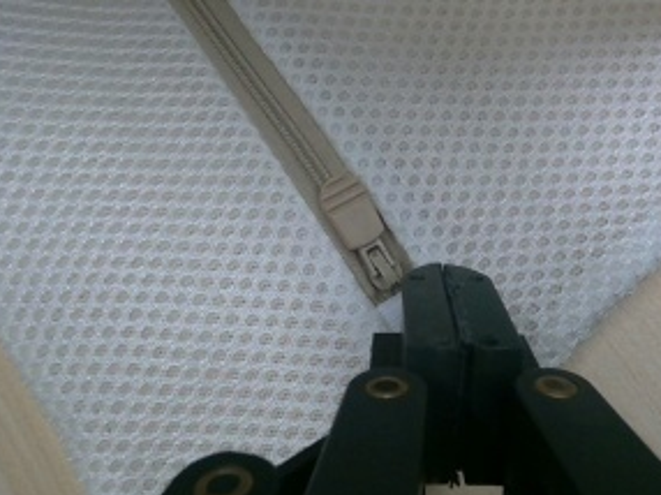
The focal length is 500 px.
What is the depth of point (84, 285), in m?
0.10
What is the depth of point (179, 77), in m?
0.12
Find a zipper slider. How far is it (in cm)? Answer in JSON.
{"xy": [357, 218], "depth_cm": 10.6}
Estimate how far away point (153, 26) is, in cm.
12.8
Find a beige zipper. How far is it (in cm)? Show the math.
Pixel: (266, 109)
Endpoints: (276, 152), (317, 125)
Size in pixels = √((317 − 276)² + (152 − 125)²) = 49 px
Physical size ≈ 1.2 cm
Depth = focal length × physical size / size in pixels = 500 × 1.2 / 49 = 12.2 cm
